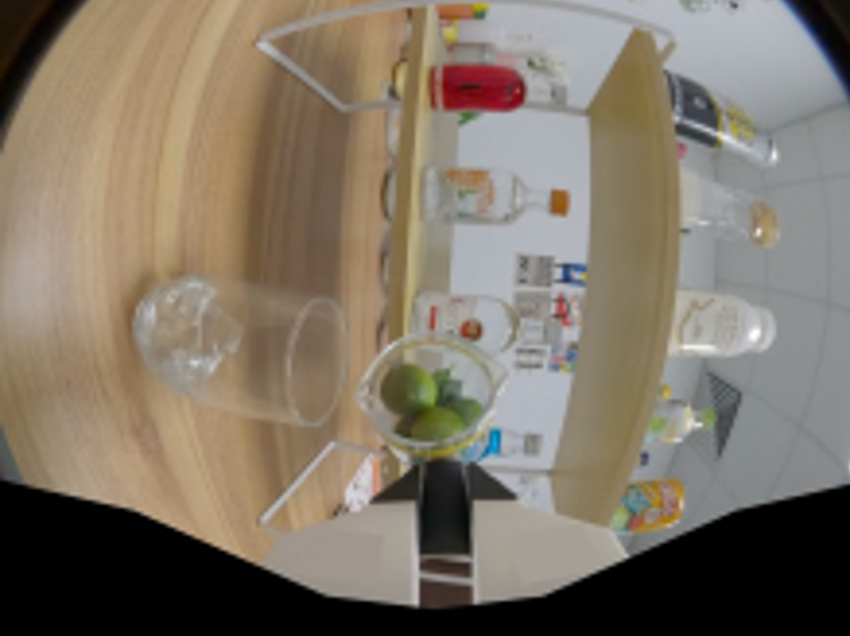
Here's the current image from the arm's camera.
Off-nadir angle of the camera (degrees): 79
